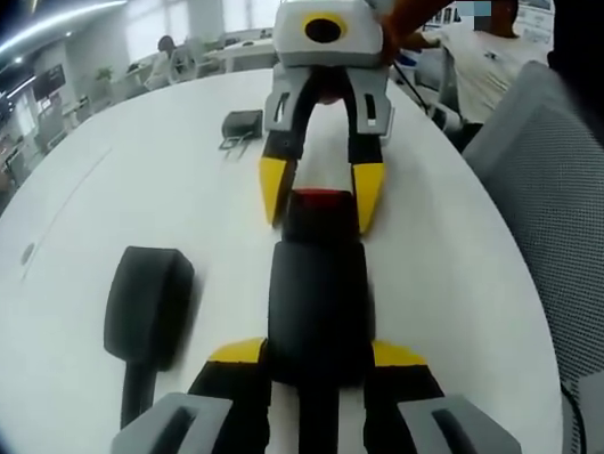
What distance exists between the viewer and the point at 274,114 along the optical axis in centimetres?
17.3

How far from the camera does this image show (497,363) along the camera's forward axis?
0.324 ft

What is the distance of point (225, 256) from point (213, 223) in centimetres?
3.6

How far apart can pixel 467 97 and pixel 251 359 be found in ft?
3.384

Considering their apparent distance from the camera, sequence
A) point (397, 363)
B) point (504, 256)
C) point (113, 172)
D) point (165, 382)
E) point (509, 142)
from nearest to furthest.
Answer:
point (397, 363) < point (165, 382) < point (504, 256) < point (509, 142) < point (113, 172)

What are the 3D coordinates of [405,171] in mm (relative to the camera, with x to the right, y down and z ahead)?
(106, -58, 231)

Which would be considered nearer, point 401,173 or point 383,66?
point 383,66

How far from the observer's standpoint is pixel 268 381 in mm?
90

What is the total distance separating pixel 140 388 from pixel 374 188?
0.198 m

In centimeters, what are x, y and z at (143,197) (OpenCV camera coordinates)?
(-16.4, -3.0, 21.0)

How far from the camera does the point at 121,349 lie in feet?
0.317

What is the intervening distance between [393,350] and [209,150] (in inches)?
10.80

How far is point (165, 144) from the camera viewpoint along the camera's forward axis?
0.949 ft

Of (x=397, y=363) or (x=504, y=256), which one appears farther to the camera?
(x=504, y=256)

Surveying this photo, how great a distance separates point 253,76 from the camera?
21.49 inches

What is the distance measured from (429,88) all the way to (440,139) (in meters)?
1.704

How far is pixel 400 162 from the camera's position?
0.242m

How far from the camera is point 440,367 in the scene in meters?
0.106

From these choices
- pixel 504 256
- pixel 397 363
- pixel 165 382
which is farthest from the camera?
pixel 504 256

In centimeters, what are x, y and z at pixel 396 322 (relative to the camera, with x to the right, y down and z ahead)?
(5.5, 5.6, 12.8)

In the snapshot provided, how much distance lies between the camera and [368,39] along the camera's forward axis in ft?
0.425

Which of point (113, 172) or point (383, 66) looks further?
point (113, 172)

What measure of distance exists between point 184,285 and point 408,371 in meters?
0.132
